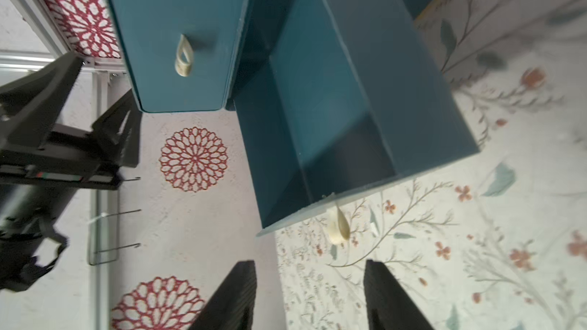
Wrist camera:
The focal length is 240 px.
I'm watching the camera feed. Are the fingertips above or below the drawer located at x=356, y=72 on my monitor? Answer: below
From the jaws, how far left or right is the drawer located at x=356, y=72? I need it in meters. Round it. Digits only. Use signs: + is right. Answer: 0.02
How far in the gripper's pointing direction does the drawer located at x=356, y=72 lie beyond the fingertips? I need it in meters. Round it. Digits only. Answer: 0.03
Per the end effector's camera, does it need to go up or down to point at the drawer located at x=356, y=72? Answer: up
